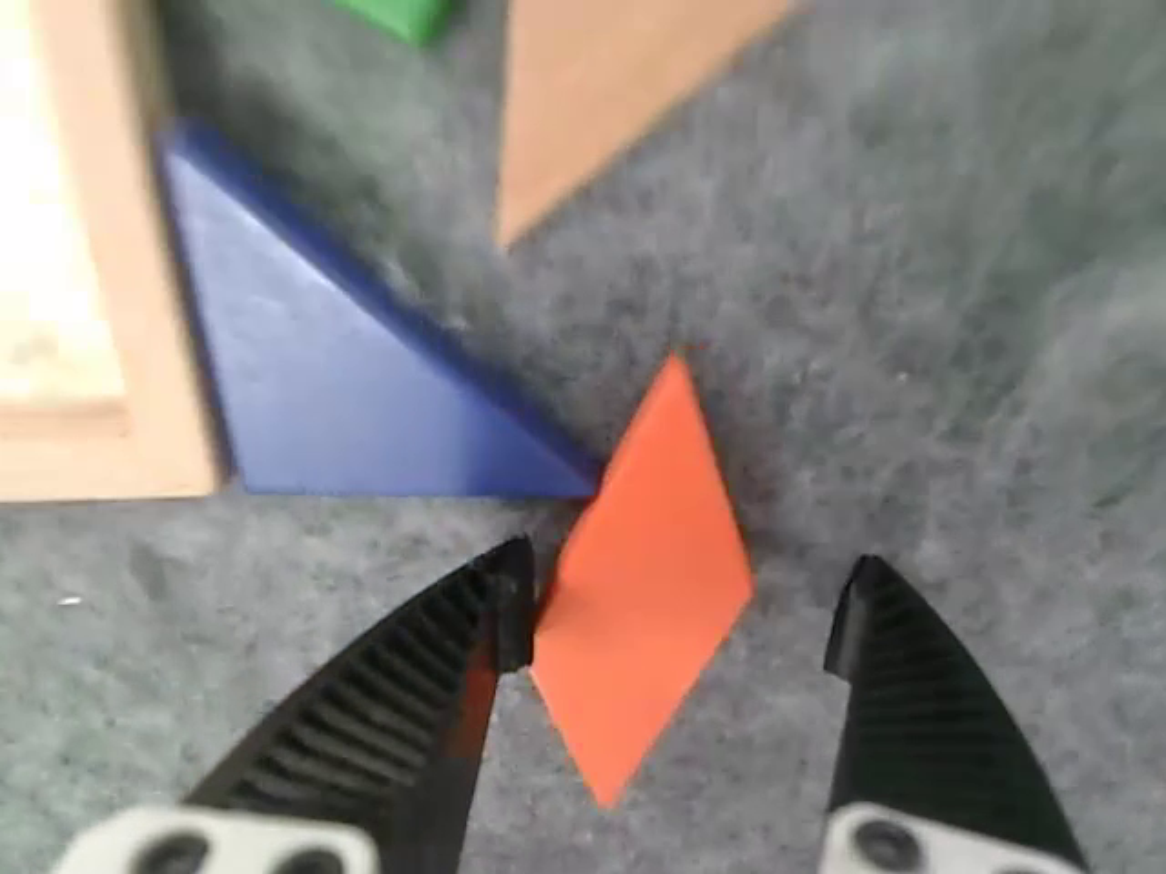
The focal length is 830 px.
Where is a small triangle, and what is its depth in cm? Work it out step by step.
Position in the image: (347, 396)
Edge pixels: (242, 477), (392, 300)
Size in the image = √((392 - 242)² + (477 - 300)²) = 232 px
Real size ≈ 3.3 cm
Distance = focal length · real size / size in the image = 830 · 3.3 / 232 = 11.8 cm
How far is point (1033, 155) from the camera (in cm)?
10.4
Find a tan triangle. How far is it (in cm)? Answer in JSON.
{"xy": [596, 68], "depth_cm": 10.0}
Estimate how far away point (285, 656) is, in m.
0.138
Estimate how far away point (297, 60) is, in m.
0.101
